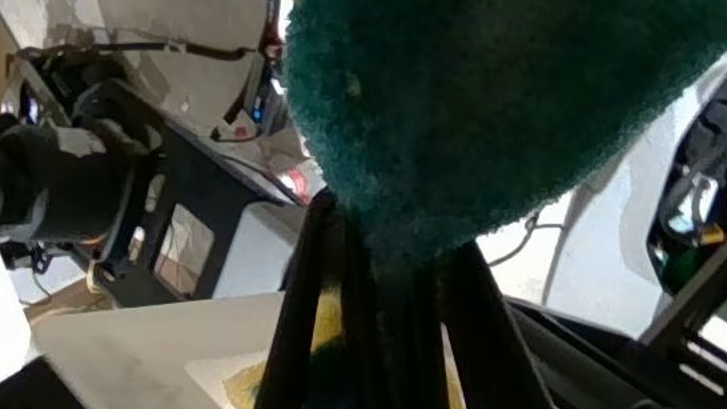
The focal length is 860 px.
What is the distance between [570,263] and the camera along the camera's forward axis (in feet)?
3.922

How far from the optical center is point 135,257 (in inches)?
25.55

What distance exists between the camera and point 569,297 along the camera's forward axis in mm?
1211

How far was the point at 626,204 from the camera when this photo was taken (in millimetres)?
1109

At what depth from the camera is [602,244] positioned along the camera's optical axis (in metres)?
1.148

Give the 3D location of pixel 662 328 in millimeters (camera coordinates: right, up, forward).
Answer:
(310, -131, 919)

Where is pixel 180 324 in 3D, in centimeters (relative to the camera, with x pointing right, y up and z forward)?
(-8.0, -5.2, 36.3)

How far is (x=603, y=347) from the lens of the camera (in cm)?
83.6

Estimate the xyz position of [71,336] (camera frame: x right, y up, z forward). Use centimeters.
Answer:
(-11.4, -5.1, 32.0)

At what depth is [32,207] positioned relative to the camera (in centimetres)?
58.0

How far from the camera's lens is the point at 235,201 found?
58.0cm

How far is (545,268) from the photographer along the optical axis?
1227mm
